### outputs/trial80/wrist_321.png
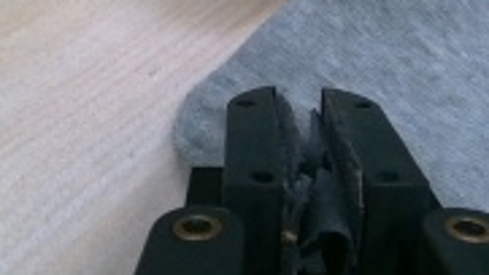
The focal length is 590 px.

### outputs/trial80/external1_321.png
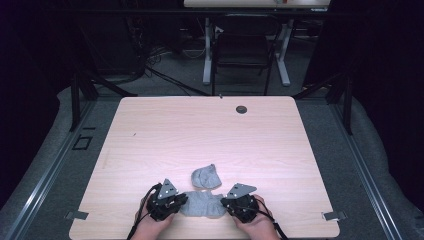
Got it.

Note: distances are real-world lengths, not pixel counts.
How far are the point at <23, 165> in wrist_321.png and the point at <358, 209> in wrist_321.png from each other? 7.0 cm.
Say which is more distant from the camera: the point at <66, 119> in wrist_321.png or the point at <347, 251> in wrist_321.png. The point at <66, 119> in wrist_321.png.
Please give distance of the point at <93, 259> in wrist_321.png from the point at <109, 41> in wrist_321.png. 4.8 cm.
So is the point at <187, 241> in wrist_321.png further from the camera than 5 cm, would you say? Yes.
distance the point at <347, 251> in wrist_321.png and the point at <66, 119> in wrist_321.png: 6.7 cm.
